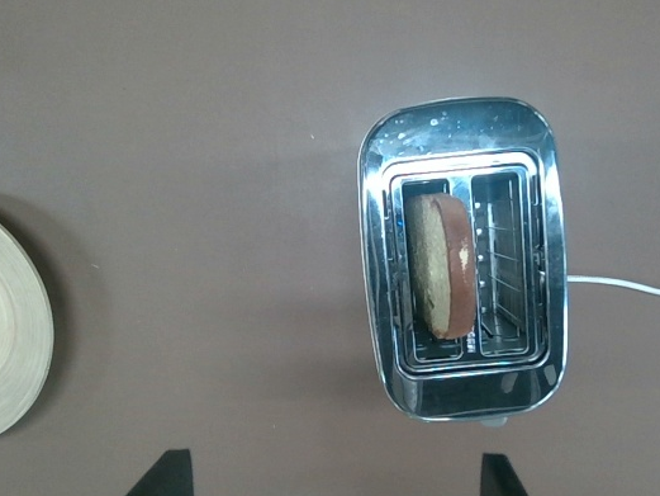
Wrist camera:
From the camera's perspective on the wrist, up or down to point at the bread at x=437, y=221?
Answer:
up
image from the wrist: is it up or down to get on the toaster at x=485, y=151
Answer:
up
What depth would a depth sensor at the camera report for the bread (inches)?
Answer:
13.3
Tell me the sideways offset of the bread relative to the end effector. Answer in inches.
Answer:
2.2 to the right
